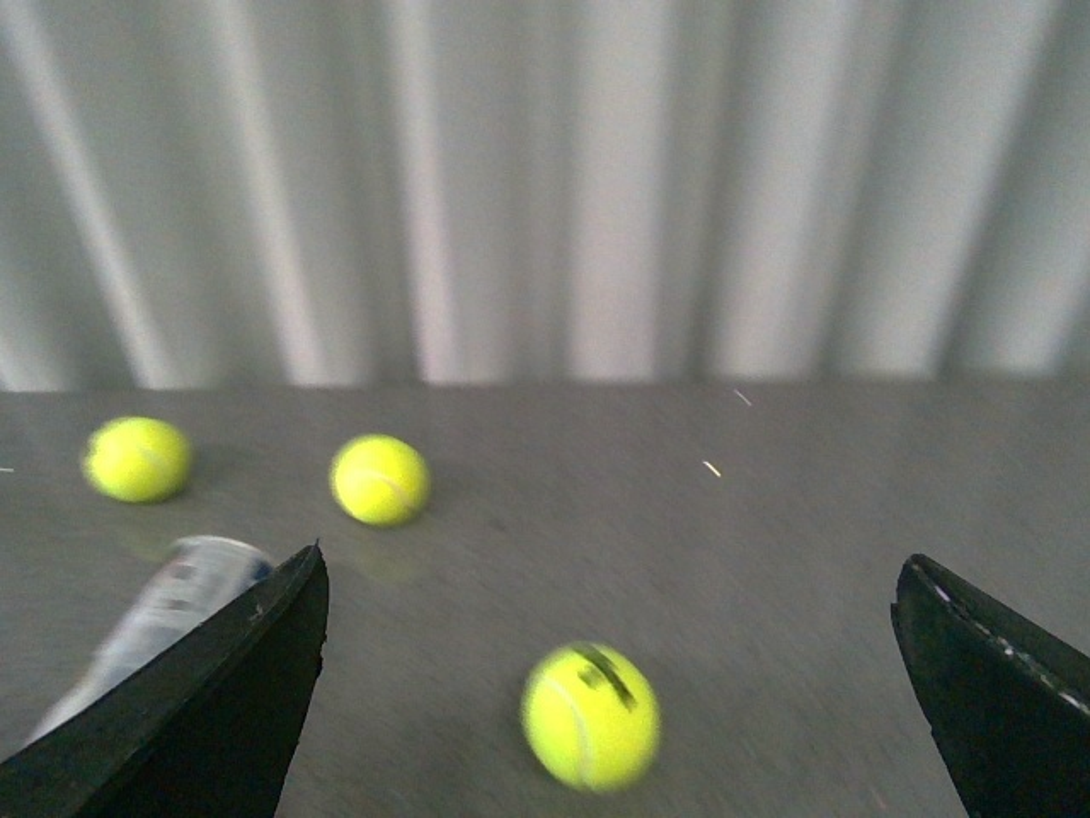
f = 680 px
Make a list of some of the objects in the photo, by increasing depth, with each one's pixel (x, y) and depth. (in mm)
- yellow tennis ball: [590, 716], 319 mm
- silver can: [203, 573], 394 mm
- yellow tennis ball: [377, 479], 495 mm
- yellow tennis ball: [126, 459], 520 mm

